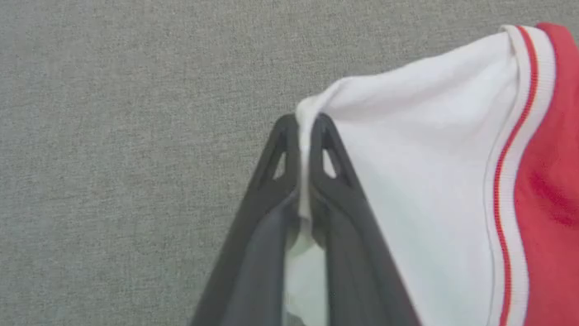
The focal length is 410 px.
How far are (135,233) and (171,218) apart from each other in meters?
0.020

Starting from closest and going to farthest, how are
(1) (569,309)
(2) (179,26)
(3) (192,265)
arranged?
(1) (569,309)
(3) (192,265)
(2) (179,26)

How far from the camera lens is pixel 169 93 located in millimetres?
225

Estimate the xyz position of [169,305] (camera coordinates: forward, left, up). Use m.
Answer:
(0.200, 0.056, -0.066)

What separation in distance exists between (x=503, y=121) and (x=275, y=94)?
112 millimetres

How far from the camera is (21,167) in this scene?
0.227 m

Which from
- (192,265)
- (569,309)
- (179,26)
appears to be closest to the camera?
(569,309)

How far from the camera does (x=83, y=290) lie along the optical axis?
206 millimetres

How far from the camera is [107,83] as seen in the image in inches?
9.15

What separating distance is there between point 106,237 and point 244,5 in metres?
0.150

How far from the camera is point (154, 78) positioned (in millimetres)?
229

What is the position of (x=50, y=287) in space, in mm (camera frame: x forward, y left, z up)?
(209, 118, -61)

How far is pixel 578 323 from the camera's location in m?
0.161

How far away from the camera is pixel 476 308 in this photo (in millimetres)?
159

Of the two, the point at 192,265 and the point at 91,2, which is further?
the point at 91,2

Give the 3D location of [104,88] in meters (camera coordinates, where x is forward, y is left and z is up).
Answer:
(0.232, 0.109, 0.044)

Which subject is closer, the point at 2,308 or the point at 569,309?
the point at 569,309

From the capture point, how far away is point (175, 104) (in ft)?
0.731

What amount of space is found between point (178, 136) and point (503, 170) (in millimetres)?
156

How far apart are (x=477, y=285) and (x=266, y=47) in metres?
0.155

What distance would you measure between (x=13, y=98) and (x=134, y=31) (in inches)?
3.30

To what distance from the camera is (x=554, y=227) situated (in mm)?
169

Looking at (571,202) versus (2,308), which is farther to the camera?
(2,308)
